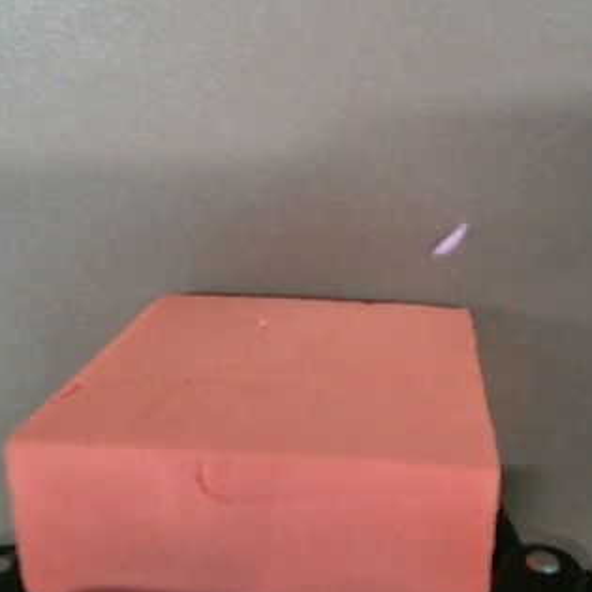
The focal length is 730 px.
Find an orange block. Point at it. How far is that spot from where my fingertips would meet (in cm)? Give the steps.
Where the fingertips would meet: at (305, 507), depth ~ 16.4 cm
Orange block: at (264, 478), depth ~ 9.1 cm
Ahead = object depth - fingertip depth = 9.1 - 16.4 = -7.3 cm
Right of the fingertips ~ -0.1 cm
Down from the fingertips ~ -3.1 cm
Straight-line distance = sqrt(ahead**2 + right**2 + down**2) = sqrt((-7.3)**2 + (-0.1)**2 + (-3.1)**2) = 7.9 cm
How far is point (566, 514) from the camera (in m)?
0.152
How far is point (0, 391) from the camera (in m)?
0.155
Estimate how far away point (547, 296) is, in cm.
14.2
